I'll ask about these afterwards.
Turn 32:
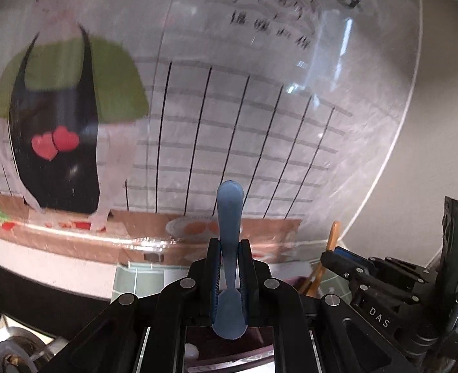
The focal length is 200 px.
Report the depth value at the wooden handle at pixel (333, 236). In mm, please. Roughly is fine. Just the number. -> 182
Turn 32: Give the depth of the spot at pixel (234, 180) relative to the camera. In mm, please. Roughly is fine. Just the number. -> 258
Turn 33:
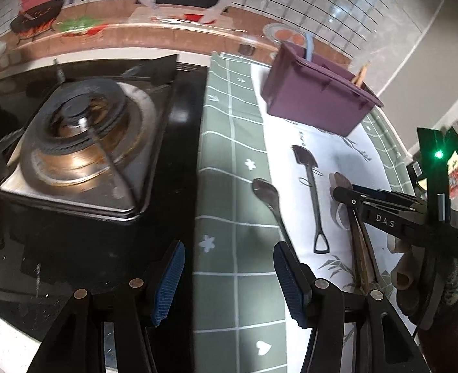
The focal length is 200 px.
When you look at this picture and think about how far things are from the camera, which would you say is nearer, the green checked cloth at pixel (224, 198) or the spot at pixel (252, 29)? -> green checked cloth at pixel (224, 198)
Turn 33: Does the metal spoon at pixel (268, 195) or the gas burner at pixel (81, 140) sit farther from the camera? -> metal spoon
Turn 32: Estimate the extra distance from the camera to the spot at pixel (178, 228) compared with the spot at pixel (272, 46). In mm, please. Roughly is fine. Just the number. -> 115
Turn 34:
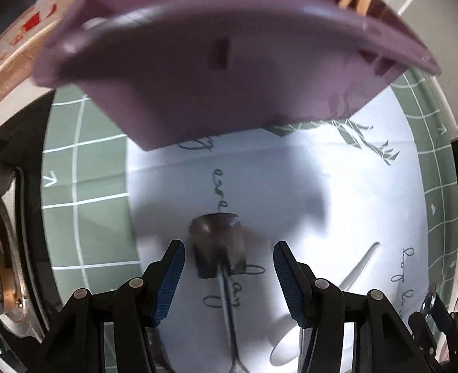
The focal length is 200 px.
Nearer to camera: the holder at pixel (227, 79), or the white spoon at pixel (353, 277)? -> holder
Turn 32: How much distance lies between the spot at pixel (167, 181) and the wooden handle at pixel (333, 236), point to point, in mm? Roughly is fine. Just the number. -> 202
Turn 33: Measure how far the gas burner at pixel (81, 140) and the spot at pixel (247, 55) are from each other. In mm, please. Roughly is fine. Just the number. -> 359
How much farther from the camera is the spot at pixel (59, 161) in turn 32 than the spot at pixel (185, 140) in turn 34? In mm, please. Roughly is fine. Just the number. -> 55
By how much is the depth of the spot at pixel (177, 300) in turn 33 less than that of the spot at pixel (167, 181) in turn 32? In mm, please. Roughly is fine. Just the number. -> 108
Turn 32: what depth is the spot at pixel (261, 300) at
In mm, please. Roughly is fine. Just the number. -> 69
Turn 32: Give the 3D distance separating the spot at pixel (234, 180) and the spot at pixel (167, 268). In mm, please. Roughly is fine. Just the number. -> 192
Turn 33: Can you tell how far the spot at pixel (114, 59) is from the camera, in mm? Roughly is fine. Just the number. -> 264
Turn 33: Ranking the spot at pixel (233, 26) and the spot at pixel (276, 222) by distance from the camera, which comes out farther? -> spot at pixel (233, 26)
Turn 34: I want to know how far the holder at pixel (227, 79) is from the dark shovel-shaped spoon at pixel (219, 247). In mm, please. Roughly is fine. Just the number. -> 100
